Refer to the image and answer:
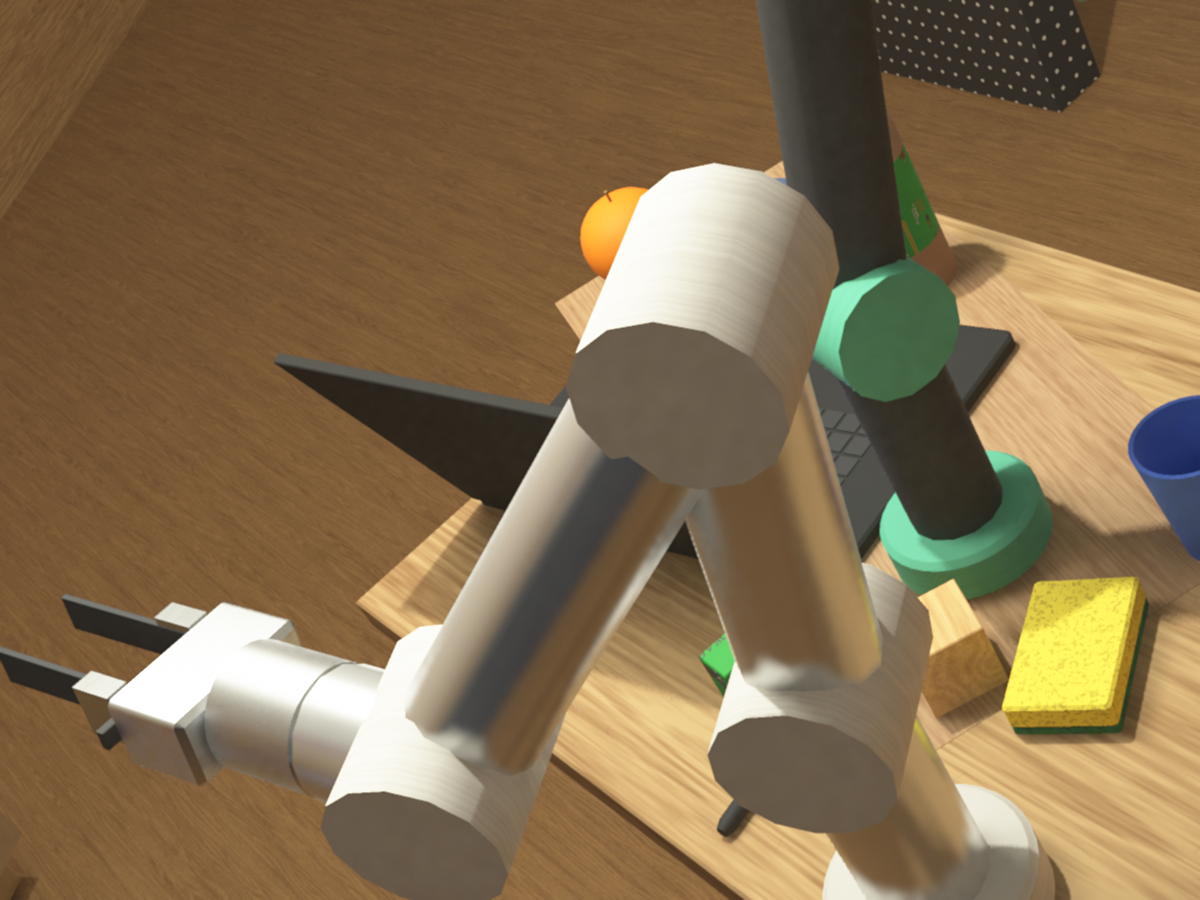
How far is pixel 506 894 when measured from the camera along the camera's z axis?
98.18 inches

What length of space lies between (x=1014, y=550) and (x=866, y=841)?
28.7cm

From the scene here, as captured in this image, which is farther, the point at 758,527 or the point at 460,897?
the point at 460,897

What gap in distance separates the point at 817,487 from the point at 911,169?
0.630 meters

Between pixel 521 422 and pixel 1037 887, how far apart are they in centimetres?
41.9

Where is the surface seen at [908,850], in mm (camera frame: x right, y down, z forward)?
(154, 200, 1035)

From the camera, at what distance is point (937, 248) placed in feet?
4.925

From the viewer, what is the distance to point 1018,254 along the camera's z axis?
1.508m

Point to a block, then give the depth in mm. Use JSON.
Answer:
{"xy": [957, 652], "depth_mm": 1193}

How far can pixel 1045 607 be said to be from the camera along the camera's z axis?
1.210m

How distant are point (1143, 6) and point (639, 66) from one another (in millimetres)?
1000

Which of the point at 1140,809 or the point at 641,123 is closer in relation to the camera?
the point at 1140,809

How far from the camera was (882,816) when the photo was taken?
986mm

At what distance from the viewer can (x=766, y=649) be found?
0.944m

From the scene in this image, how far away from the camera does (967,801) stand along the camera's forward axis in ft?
3.668

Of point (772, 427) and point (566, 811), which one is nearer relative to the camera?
point (772, 427)

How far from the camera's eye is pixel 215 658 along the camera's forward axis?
107.7 centimetres

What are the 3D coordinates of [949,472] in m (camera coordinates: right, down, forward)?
(0.208, 0.013, 1.237)
